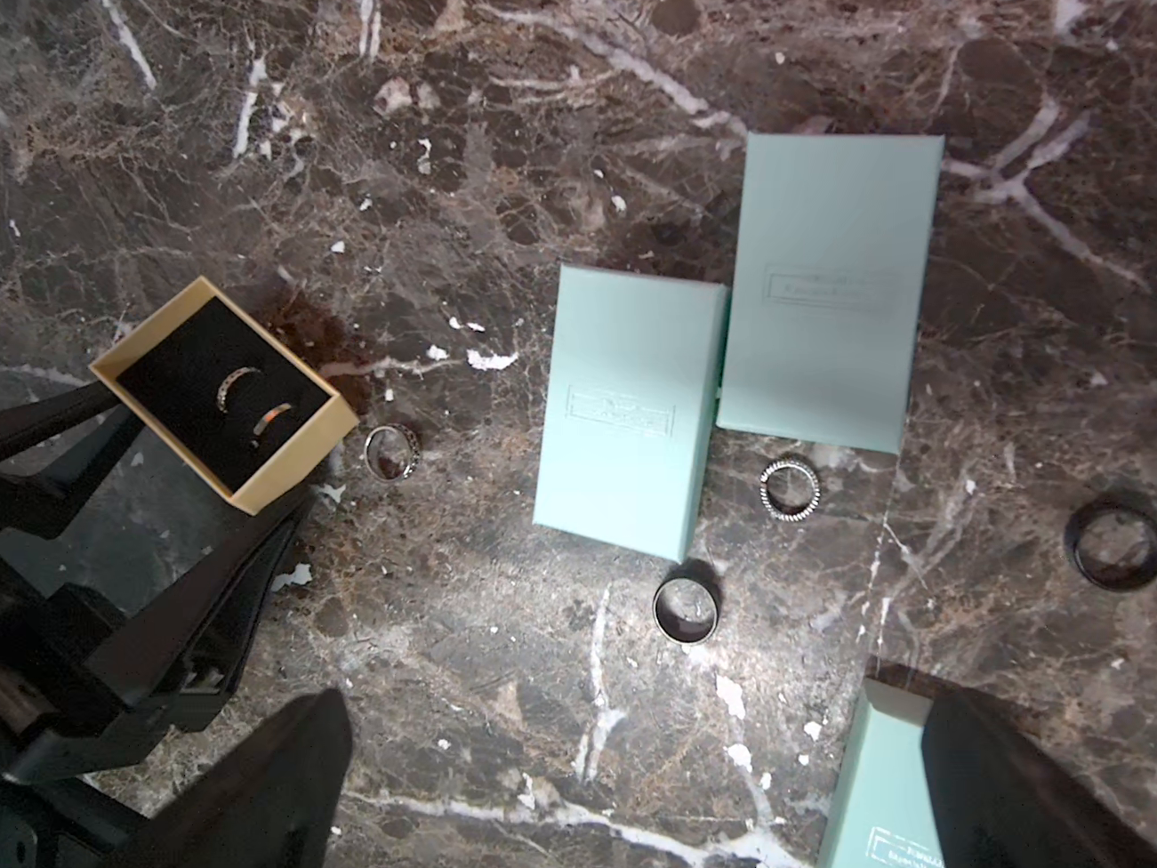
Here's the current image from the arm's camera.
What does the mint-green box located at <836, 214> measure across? 5.0 cm.
